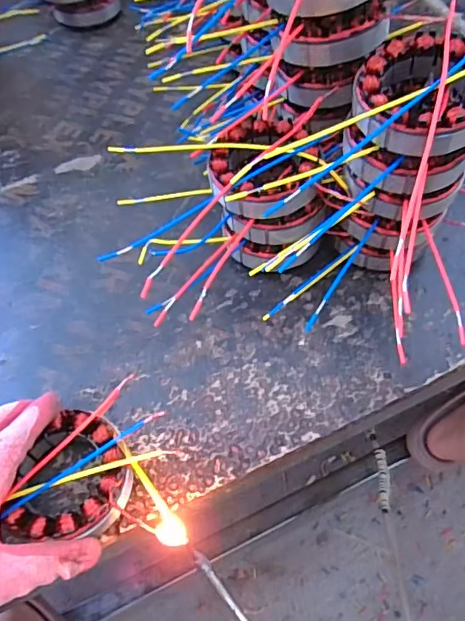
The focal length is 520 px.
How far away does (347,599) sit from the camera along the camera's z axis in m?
0.784

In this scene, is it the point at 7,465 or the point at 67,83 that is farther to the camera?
the point at 67,83

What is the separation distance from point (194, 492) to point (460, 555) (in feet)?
2.157

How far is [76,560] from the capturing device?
306mm

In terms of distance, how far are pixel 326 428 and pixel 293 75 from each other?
26.9 centimetres

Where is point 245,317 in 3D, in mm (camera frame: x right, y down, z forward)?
(11, 6, 426)

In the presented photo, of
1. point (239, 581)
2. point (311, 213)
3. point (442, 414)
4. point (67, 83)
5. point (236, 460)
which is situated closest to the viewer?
point (236, 460)

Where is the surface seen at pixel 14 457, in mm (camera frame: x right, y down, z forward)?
(-129, 87, 305)

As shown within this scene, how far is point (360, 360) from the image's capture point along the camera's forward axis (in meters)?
0.399

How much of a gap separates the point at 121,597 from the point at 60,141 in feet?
1.868

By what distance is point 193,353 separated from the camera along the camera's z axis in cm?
41.0

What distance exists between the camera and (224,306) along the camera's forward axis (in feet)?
1.416

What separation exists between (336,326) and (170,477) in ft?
0.571

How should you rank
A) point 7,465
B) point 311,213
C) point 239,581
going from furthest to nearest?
1. point 239,581
2. point 311,213
3. point 7,465

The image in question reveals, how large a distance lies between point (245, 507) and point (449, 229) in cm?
57.8

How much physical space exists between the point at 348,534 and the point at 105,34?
814mm

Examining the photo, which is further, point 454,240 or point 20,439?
point 454,240

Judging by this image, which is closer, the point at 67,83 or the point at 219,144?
the point at 219,144

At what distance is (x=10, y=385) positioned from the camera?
0.399 meters

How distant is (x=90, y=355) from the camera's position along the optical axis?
1.360ft

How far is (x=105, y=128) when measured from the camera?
1.852 feet

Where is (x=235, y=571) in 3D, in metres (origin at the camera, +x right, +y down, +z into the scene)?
(0.005, 0.413, 0.804)

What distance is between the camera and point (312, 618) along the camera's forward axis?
2.541ft
